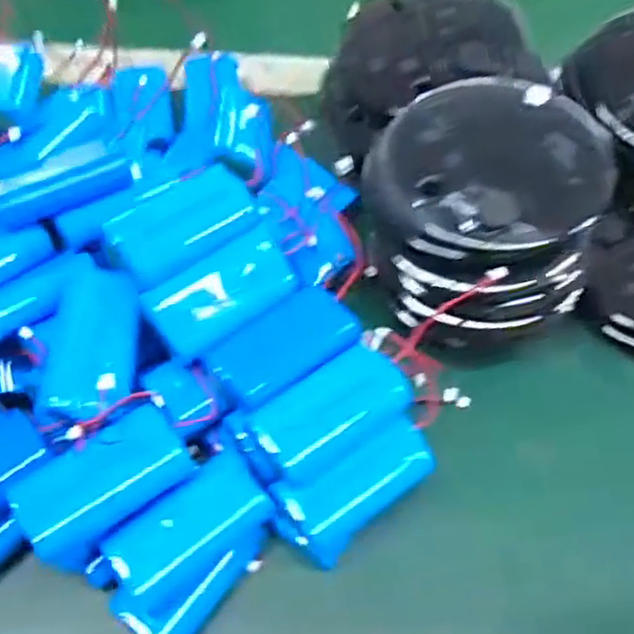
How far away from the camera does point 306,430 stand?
297mm

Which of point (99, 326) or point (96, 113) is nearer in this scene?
point (99, 326)

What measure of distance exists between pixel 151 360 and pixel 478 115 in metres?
0.20

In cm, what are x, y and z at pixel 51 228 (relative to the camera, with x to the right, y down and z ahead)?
(-12.7, -4.2, 33.7)

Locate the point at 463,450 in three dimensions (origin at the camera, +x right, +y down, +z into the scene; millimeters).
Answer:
(79, 72, 376)

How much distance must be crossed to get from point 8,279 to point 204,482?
0.13m

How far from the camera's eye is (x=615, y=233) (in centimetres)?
40.4

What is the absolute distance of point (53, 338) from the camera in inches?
12.06

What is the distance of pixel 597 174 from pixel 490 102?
2.47 inches

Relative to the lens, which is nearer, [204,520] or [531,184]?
[204,520]

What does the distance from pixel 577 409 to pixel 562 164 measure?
0.14m

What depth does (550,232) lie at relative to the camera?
0.33m

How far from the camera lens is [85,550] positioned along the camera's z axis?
284 mm

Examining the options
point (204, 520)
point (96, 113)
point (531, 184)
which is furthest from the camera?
point (96, 113)

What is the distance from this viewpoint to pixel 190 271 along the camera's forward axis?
328 mm

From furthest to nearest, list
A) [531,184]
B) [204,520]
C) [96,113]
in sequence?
[96,113] > [531,184] > [204,520]

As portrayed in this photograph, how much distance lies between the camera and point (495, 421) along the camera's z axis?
0.38 metres

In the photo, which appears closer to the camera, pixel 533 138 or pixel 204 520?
pixel 204 520

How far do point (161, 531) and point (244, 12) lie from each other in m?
0.70

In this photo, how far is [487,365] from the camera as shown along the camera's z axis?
379 millimetres

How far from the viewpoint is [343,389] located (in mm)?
311

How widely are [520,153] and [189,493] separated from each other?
0.22 meters

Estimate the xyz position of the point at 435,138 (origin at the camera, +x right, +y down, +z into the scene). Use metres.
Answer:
(0.056, -0.084, 0.339)
